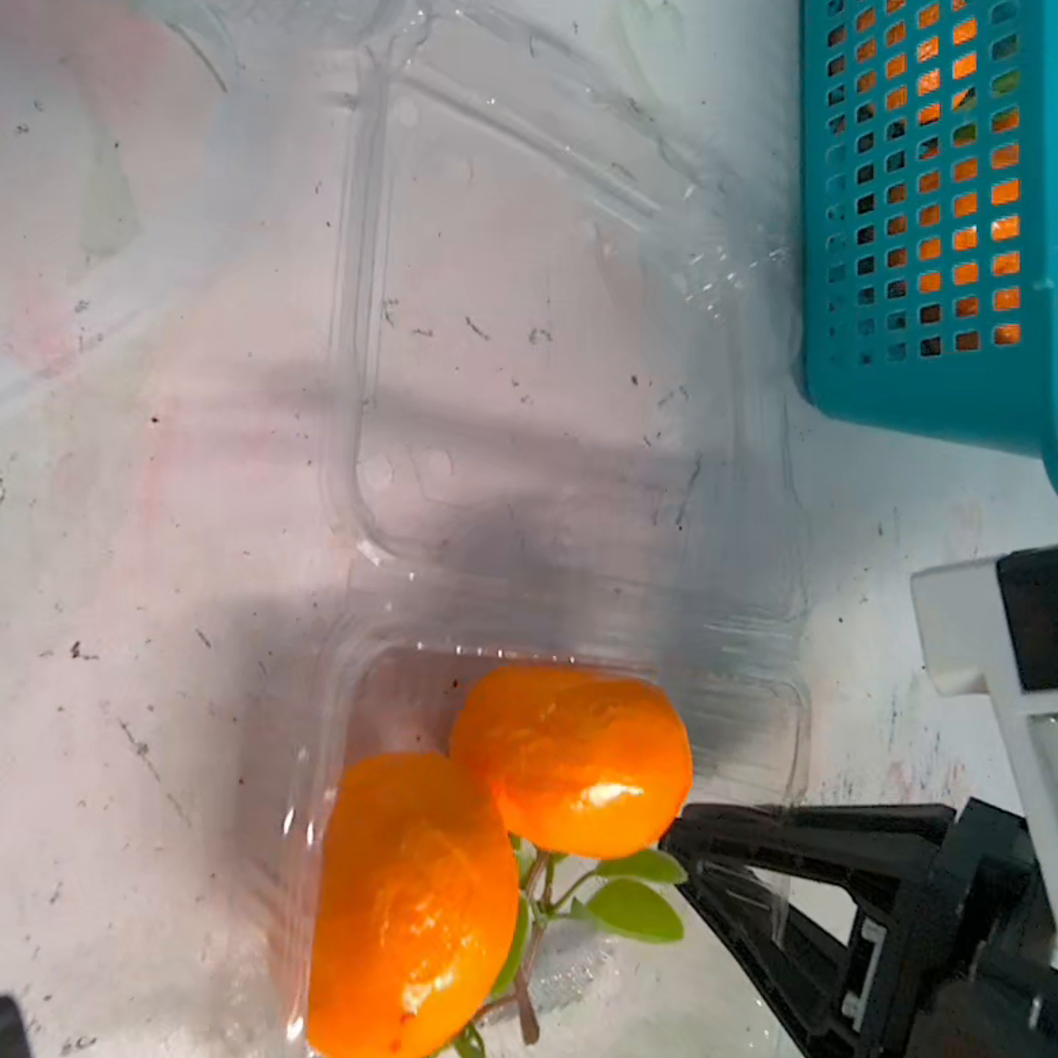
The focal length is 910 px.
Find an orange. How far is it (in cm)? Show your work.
Pixel: (476, 856)
Opposite edges: (316, 902), (514, 926)
Apparent span = sqrt((514 - 316)^2 + (926 - 902)^2) = 199 px
True span ≈ 4.4 cm
Distance from the camera = focal length * true span / apparent span = 910 * 4.4 / 199 = 20.1 cm
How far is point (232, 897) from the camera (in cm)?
22.1
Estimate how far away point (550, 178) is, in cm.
28.6
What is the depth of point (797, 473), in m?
0.37
